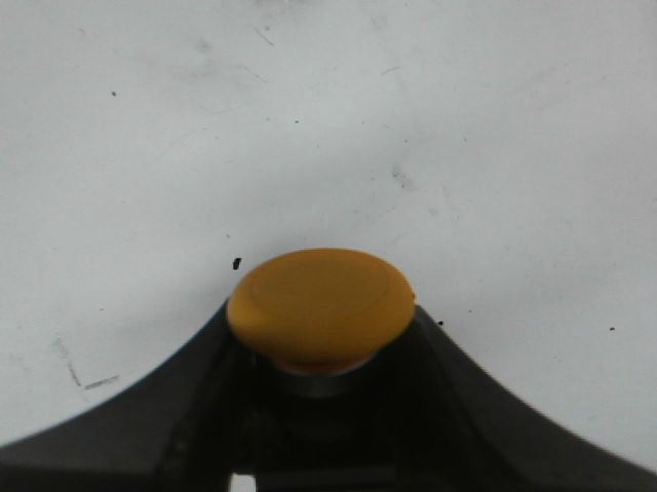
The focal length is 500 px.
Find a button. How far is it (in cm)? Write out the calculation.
Pixel: (318, 310)
Edge pixels: (227, 311), (413, 311)
Span in pixels = 413 − 227 = 186 px
Physical span ≈ 3.7 cm
Distance = focal length × physical span / span in pixels = 500 × 3.7 / 186 = 9.9 cm
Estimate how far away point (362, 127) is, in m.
0.25
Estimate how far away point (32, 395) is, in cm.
23.8
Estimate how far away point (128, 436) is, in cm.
6.2
